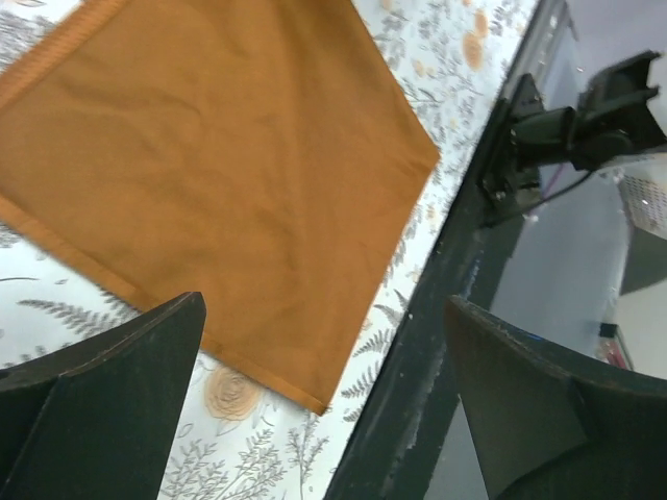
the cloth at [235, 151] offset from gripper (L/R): left by 5.3 centimetres
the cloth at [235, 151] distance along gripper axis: 11.8 centimetres
